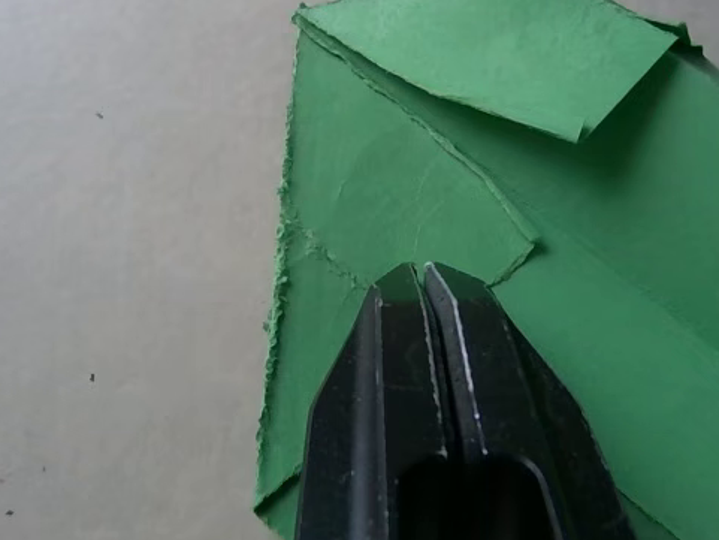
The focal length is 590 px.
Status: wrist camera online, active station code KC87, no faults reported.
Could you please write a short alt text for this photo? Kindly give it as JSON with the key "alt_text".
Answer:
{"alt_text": "Black gripper jaws over folded green paper-like material with rough edges, on a pale surface"}
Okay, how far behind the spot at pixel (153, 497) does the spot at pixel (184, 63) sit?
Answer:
3.7 centimetres
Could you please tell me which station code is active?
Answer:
KC87
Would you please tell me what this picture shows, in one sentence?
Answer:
The picture shows a dark gripper reaching over a folded, rough-edged piece of green paper-like material that lies on a pale, lightly speckled surface.
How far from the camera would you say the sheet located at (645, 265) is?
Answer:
10.8 centimetres
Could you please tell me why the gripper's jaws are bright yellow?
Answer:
They're actually black, not yellow.
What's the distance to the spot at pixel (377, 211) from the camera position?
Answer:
10.9 centimetres
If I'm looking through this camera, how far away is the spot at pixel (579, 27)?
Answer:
12.0 centimetres
